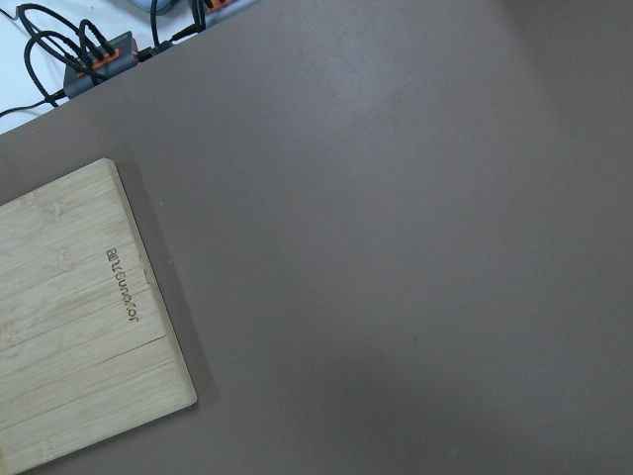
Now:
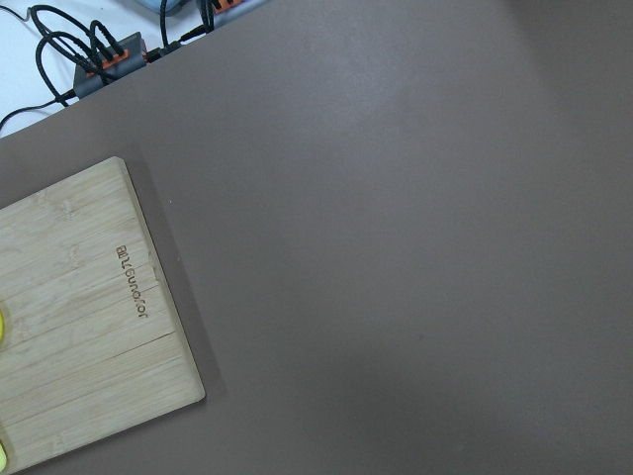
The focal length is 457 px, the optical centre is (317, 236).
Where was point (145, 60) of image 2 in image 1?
[136, 60]
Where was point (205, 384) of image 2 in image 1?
[197, 388]
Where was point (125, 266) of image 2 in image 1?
[115, 269]
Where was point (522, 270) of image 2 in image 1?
[517, 272]
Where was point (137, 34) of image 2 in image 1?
[129, 33]
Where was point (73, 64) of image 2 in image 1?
[63, 64]
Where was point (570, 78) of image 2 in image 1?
[564, 79]
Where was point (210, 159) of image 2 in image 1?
[201, 161]
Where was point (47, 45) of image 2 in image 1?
[36, 44]
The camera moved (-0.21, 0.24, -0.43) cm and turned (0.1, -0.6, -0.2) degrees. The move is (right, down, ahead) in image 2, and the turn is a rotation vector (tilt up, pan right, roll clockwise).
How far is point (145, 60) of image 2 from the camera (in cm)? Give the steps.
In image 1: (136, 60)
Lens distortion: small
With the camera's turn undone = (136, 60) rotated by (-0.1, 0.6, 0.2) degrees = (142, 61)
Shift in x = 142 − 145 = -3 px, too small to triangulate
Depth ≈ 53.6 cm
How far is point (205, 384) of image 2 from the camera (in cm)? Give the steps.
In image 1: (197, 388)
Lens distortion: small
With the camera's turn undone = (197, 388) rotated by (-0.1, 0.6, 0.2) degrees = (202, 388)
Shift in y = 388 − 384 = 4 px, too small to triangulate
Depth ≈ 41.6 cm
